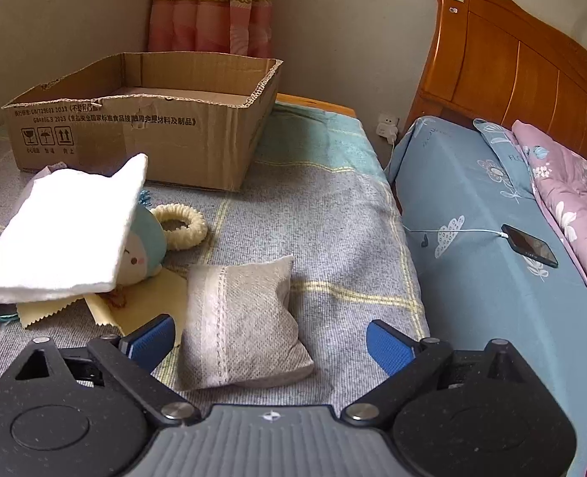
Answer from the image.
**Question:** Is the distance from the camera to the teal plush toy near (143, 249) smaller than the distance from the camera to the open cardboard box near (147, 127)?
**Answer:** Yes

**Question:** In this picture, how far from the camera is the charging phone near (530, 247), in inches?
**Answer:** Somewhere near 19.5 in.

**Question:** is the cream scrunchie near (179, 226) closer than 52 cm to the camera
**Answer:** Yes

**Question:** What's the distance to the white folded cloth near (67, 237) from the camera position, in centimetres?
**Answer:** It's roughly 13.7 cm from the lens.

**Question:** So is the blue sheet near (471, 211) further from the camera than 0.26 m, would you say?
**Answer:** Yes

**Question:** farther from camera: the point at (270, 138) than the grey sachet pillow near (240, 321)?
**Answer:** Yes

